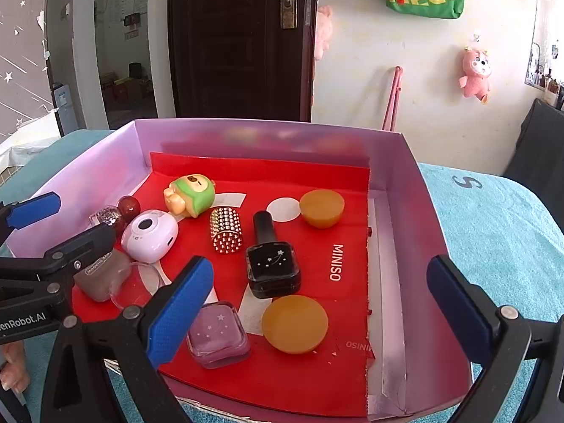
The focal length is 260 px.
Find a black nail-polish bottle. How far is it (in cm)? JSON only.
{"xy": [272, 262], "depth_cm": 15.7}
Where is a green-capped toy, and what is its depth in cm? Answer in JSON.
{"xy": [191, 194], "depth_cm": 19.8}
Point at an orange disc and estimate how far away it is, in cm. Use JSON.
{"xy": [295, 323], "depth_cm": 12.6}
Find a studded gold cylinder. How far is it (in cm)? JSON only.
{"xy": [226, 229], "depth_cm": 18.2}
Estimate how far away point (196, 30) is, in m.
0.886
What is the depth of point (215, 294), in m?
0.148
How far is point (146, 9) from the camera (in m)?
2.606
